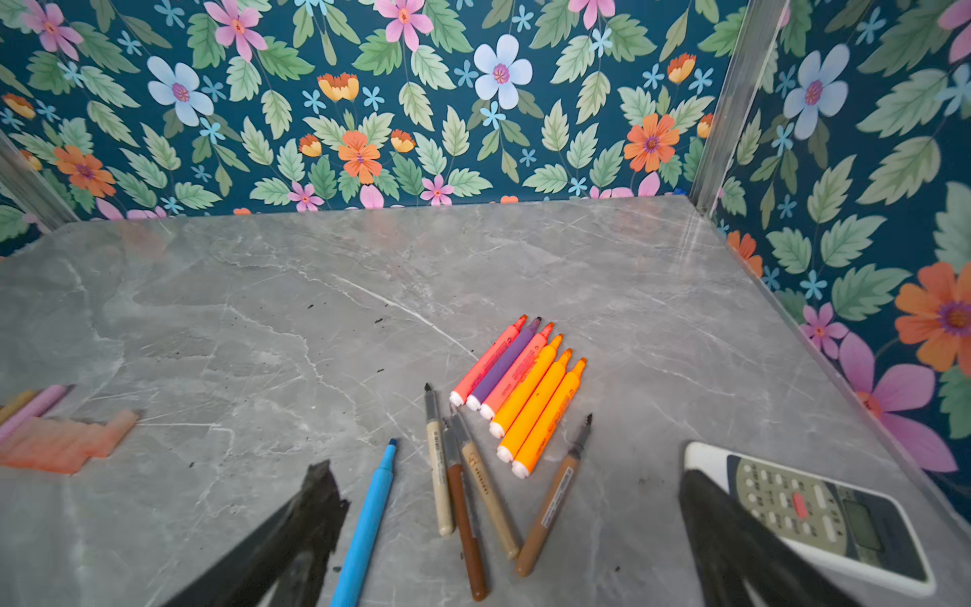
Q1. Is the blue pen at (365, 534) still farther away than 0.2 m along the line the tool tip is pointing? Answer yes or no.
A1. no

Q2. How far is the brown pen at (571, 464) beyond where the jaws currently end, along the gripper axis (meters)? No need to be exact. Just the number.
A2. 0.12

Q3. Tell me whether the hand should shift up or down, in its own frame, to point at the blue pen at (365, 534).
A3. down

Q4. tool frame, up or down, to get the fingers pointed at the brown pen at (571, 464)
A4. down

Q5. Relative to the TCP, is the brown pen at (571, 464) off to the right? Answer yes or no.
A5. yes

